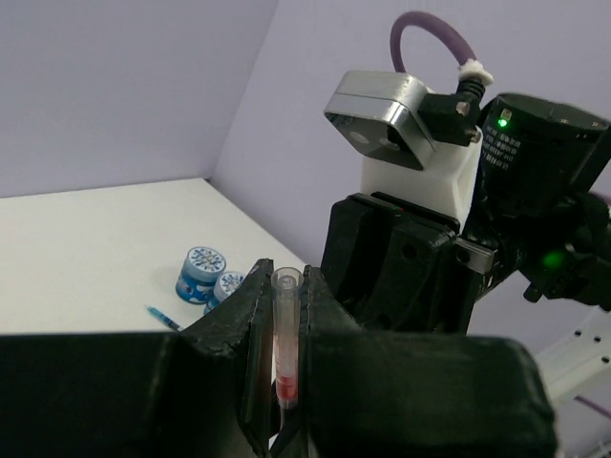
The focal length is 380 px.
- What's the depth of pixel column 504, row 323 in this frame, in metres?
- around 0.708 m
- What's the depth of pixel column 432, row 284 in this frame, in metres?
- around 0.154 m
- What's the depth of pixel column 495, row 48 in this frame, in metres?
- around 0.618 m
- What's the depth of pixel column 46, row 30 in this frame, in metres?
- around 0.503 m
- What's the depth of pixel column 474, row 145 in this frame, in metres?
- around 0.158 m
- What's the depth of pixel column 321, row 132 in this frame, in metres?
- around 0.816 m
